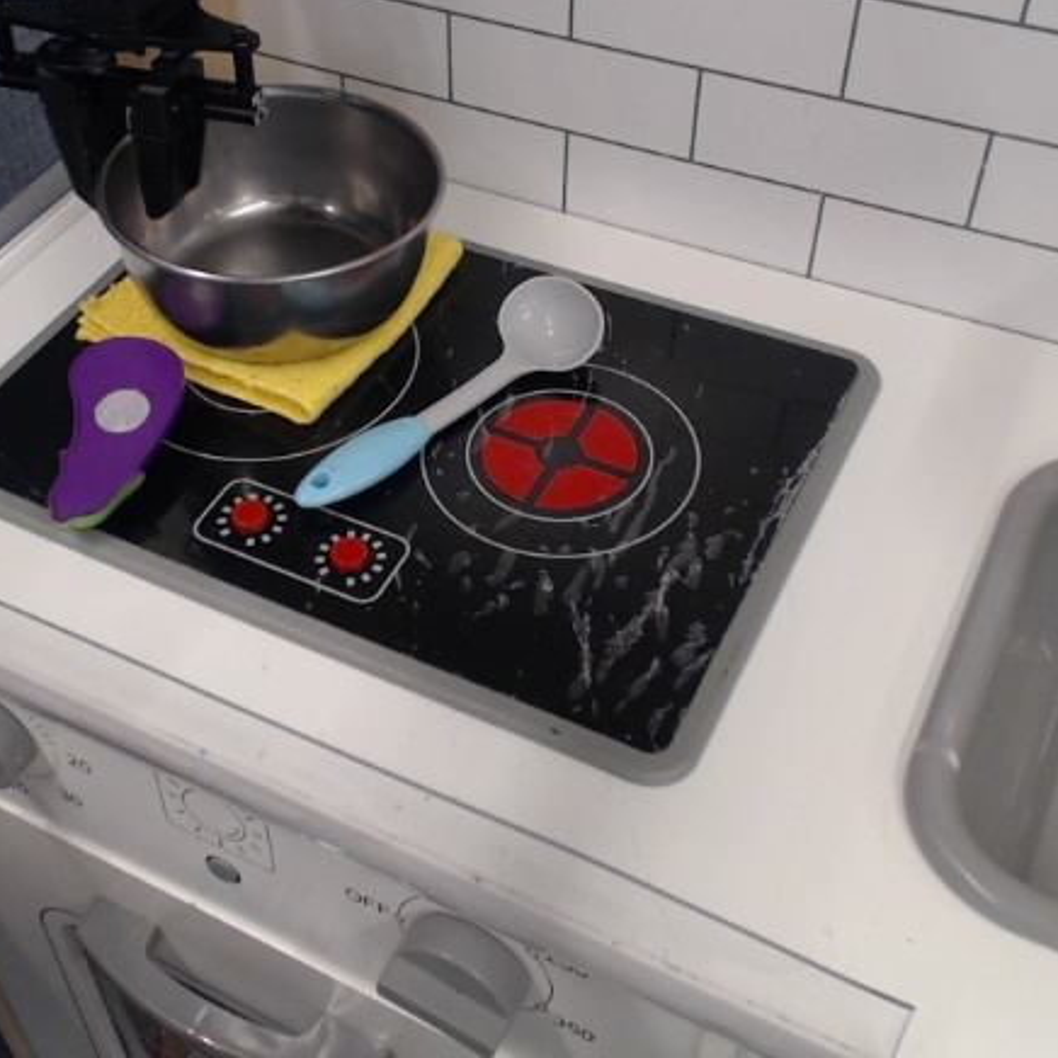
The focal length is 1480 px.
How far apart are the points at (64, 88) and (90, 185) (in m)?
0.038
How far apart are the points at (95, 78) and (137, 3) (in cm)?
3.7
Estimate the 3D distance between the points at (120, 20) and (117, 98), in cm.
3.3
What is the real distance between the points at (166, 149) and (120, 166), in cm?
4.8
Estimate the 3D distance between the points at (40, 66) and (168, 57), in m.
0.045
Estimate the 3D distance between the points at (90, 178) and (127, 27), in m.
0.064
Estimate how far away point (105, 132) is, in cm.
53.1
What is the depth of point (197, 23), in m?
0.496
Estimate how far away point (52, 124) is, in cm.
51.5
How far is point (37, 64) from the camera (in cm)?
50.6
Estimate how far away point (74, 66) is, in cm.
51.1
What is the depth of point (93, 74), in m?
0.508
